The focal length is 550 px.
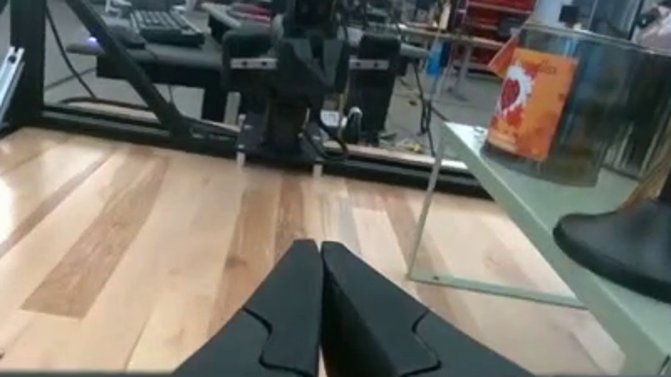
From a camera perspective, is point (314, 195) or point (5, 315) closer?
point (5, 315)

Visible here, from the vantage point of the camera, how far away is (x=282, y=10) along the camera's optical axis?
0.615 metres

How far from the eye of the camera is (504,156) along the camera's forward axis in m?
0.377

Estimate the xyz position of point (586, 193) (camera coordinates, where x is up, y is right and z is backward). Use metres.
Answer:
(-0.003, 0.149, -0.349)

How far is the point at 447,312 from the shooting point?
1.587 feet

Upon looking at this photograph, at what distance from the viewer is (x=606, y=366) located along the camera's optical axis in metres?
0.459

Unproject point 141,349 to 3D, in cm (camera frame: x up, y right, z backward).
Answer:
(-10.6, -12.8, -35.1)

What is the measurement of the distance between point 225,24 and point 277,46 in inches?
28.59

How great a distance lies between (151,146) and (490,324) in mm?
486

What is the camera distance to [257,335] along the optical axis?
66mm

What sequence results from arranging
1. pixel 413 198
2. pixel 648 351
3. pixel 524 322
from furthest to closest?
pixel 413 198, pixel 524 322, pixel 648 351

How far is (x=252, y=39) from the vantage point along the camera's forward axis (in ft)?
1.814

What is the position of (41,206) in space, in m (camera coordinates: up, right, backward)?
(-0.018, -0.287, -0.505)

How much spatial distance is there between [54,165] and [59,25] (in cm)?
25.0

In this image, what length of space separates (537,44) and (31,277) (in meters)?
0.392

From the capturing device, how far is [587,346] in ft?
1.584

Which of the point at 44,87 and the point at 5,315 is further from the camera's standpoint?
the point at 44,87

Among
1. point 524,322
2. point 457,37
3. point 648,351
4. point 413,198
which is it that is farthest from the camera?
point 457,37

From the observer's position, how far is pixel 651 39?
1.384 feet

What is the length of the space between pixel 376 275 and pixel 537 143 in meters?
0.302

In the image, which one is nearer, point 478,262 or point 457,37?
point 478,262

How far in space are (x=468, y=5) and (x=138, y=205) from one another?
4.338m

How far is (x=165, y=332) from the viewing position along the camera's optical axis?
0.373m
